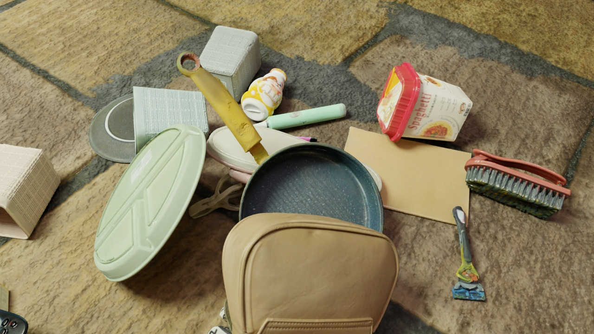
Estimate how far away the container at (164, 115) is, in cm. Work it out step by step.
Edges: (133, 119), (207, 119)
Actual size across the view ≈ 12.1 cm
Size in pixels = 207 - 133 = 74 px
Focal length ≈ 430 px
Depth = focal length × actual size / size in pixels = 430 × 12.1 / 74 = 70.3 cm
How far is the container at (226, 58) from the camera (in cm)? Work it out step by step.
Edges: (251, 31), (220, 81)
Actual size across the view ≈ 11.2 cm
Size in pixels = √((251 - 220)² + (81 - 31)²) = 59 px
Depth = focal length × actual size / size in pixels = 430 × 11.2 / 59 = 81.6 cm
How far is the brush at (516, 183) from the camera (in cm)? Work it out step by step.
Edges: (466, 162), (563, 201)
Actual size across the view ≈ 16.2 cm
Size in pixels = √((563 - 466)² + (201 - 162)²) = 105 px
Depth = focal length × actual size / size in pixels = 430 × 16.2 / 105 = 66.3 cm
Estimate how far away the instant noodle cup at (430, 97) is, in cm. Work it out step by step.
Edges: (382, 91), (460, 129)
Actual size across the view ≈ 14.7 cm
Size in pixels = √((460 - 382)² + (129 - 91)²) = 87 px
Depth = focal length × actual size / size in pixels = 430 × 14.7 / 87 = 72.7 cm
